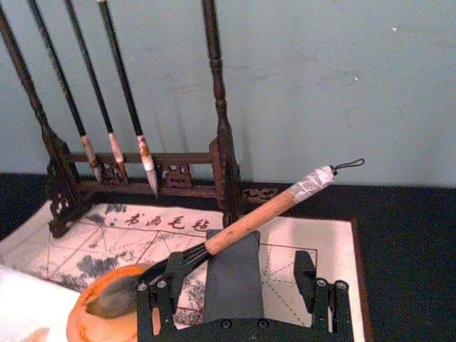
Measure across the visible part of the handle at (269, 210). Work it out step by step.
True span ≈ 11.6 cm
Endpoints: (208, 251), (331, 171)
Apparent span = sqrt((331 - 208)^2 + (251 - 171)^2) = 147 px
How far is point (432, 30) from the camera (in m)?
0.310
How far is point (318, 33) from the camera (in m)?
0.342
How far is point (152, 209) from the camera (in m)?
0.429
